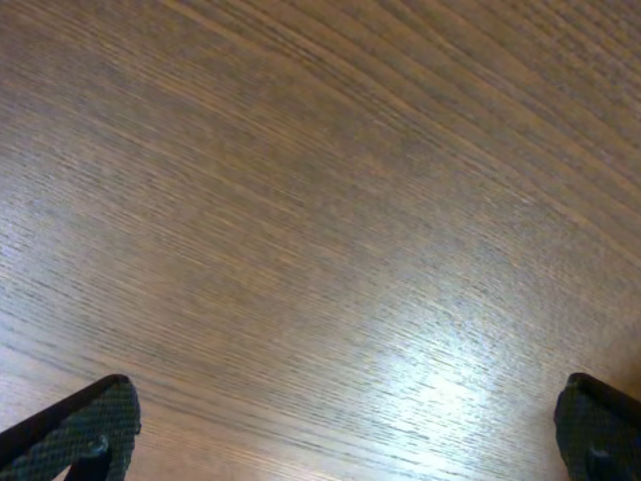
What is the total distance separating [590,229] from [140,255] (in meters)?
0.18

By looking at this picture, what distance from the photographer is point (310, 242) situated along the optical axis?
169 millimetres

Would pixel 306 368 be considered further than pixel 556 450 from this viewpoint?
No

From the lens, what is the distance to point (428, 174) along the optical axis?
0.15m

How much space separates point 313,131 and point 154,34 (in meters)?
0.06

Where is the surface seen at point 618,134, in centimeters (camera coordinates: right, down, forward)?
(10.7, -3.8, 14.6)

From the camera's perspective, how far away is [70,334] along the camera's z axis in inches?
7.54

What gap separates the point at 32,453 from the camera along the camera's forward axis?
0.223 feet

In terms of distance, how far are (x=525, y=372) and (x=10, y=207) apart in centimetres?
22.5

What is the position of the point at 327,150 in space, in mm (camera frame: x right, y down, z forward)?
(3, -31, 152)

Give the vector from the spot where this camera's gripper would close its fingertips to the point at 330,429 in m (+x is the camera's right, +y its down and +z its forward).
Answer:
(-0.002, 0.061, 0.122)

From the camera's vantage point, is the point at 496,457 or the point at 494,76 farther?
the point at 496,457

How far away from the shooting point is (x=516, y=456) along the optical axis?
226 mm

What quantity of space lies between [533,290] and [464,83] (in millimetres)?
92

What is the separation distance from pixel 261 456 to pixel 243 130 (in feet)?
0.55

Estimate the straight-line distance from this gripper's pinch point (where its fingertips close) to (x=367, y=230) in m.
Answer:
0.08

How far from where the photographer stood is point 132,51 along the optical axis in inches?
5.51

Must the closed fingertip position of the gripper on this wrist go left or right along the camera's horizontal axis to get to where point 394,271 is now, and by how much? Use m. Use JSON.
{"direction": "right", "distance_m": 0.023}

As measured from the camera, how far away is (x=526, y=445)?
0.22 metres

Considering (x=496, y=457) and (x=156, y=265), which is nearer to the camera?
(x=156, y=265)

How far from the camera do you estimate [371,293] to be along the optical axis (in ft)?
0.59

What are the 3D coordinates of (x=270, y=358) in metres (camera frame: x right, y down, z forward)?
(-0.022, 0.053, 0.196)

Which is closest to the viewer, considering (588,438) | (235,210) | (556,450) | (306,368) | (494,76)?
(588,438)

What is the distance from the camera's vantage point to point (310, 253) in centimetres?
17.1

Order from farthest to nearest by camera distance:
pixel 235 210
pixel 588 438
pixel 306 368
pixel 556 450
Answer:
pixel 556 450
pixel 306 368
pixel 235 210
pixel 588 438

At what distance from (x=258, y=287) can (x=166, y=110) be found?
0.07 metres

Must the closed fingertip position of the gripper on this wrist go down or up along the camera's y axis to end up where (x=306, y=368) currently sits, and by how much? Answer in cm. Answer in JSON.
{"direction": "down", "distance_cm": 2.4}
